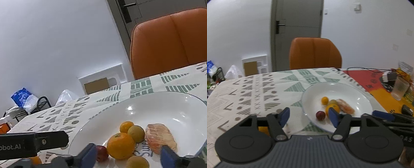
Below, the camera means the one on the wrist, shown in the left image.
<question>Estimate how far from the lens the spot at (65, 1) is. Round it. Answer in a sentence.</question>
<answer>The distance from the camera to the spot at (65, 1) comes out to 166 cm.</answer>
<question>Estimate how far from the lens the spot at (144, 82) is. Round it. Answer in a sentence.</question>
<answer>The distance from the camera to the spot at (144, 82) comes out to 50 cm.</answer>
<question>Estimate how far from the lens the small red fruit located at (102, 153) is. Round it. Answer in a sentence.</question>
<answer>The distance from the camera to the small red fruit located at (102, 153) comes out to 25 cm.</answer>
<question>Estimate how far from the lens the white plate located at (192, 110) is. Round it. Answer in a sentence.</question>
<answer>The distance from the camera to the white plate located at (192, 110) comes out to 24 cm.</answer>
<question>Estimate how far from the lens the orange chair located at (185, 41) is. Round it. Answer in a sentence.</question>
<answer>The distance from the camera to the orange chair located at (185, 41) comes out to 72 cm.</answer>
<question>Estimate how far from the lens the spot at (152, 142) is. Round it. Answer in a sentence.</question>
<answer>The distance from the camera to the spot at (152, 142) comes out to 22 cm.</answer>
